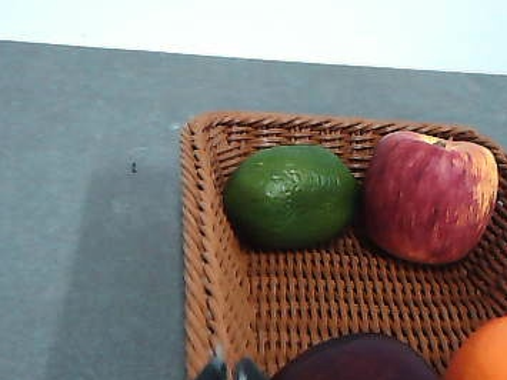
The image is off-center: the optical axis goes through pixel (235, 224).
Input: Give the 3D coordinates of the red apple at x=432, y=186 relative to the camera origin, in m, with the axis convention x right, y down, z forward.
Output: (0.101, -0.020, 0.334)
